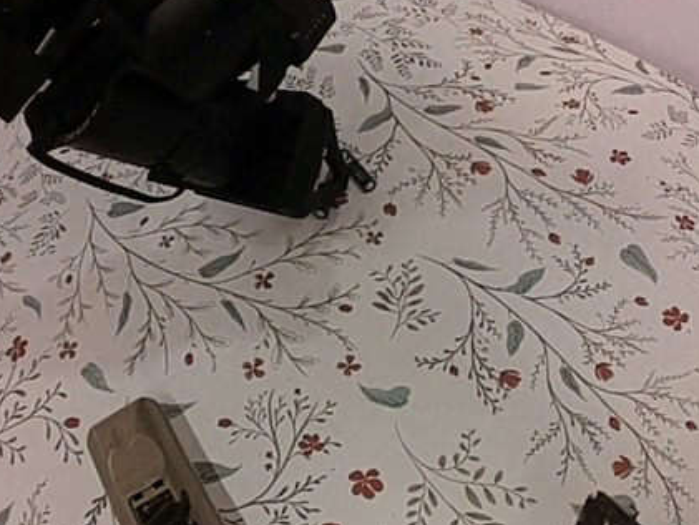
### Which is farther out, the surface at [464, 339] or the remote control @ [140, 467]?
The surface at [464, 339] is the farther one.

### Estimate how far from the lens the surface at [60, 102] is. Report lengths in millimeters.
I'd estimate 217mm.

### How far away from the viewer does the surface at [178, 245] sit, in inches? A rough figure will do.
That's 15in.

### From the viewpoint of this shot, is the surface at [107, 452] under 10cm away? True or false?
false

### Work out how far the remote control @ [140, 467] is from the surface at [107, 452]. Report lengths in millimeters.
About 23mm apart.

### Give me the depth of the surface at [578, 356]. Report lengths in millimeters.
Its depth is about 292mm.

